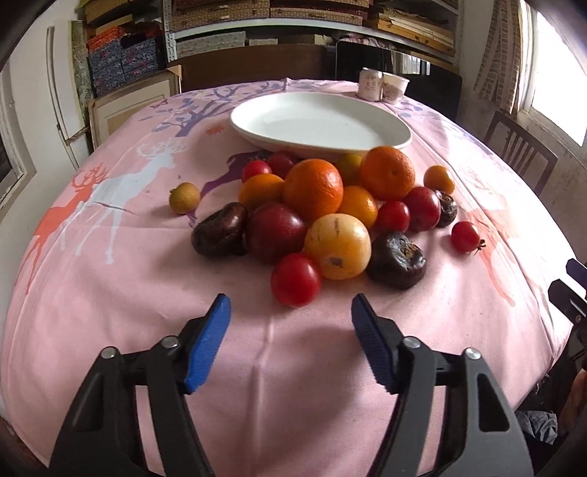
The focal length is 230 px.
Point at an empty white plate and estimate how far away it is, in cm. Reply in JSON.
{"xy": [318, 127], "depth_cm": 30.9}
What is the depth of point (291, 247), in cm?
13.8
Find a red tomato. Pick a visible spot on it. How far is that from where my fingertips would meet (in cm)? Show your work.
Where the fingertips would meet: pixel (289, 300), depth ≈ 13.1 cm
Red tomato: pixel (296, 281), depth ≈ 12.2 cm
Ahead = object depth - fingertip depth = 12.2 - 13.1 = -0.9 cm
Right of the fingertips ≈ 0.3 cm
Down from the fingertips ≈ -1.3 cm
Distance = √(ahead² + right² + down²) = √((-0.9)² + 0.3² + (-1.3)²) = 1.6 cm
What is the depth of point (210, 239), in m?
0.136
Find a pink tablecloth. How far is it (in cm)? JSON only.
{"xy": [109, 293], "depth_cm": 12.8}
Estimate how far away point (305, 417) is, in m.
0.087
